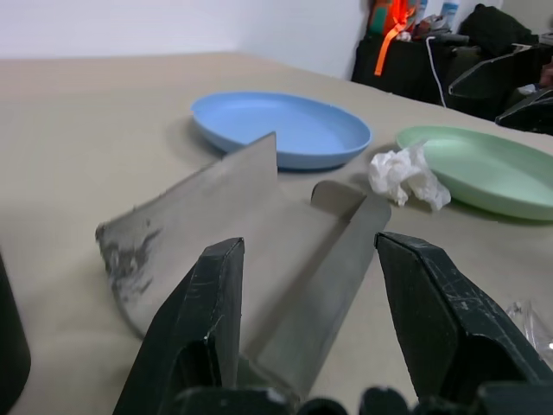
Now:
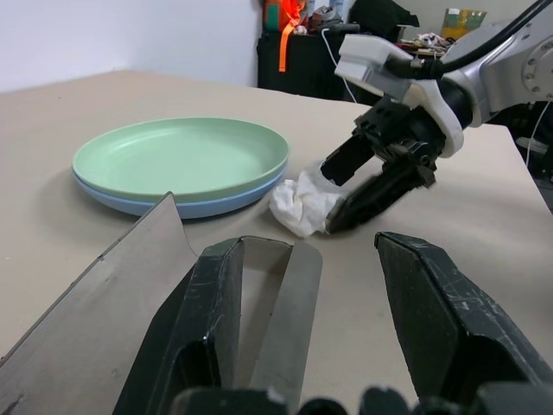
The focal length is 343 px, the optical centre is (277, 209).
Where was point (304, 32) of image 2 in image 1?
[408, 38]
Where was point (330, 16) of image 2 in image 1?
[439, 25]
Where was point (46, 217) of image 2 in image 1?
[161, 148]
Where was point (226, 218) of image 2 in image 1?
[307, 176]
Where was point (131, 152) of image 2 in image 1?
[233, 113]
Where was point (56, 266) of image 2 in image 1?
[167, 181]
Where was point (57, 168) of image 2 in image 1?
[172, 116]
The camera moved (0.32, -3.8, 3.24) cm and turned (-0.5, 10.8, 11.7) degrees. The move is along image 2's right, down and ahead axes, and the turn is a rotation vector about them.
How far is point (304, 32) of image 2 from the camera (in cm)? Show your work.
Same point in image 1: (408, 38)
Lens distortion: small
Without the rotation = (408, 38) rotated by (0.5, -10.8, -11.7) degrees = (303, 26)
Disparity in y = 26 - 32 = -6 px, too small to triangulate
Depth ≈ 112.5 cm
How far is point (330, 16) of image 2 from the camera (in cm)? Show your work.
Same point in image 1: (439, 25)
Lens distortion: small
Without the rotation = (439, 25) rotated by (0.5, -10.8, -11.7) degrees = (329, 11)
Disparity in y = 11 - 16 = -5 px, too small to triangulate
Depth ≈ 114.0 cm
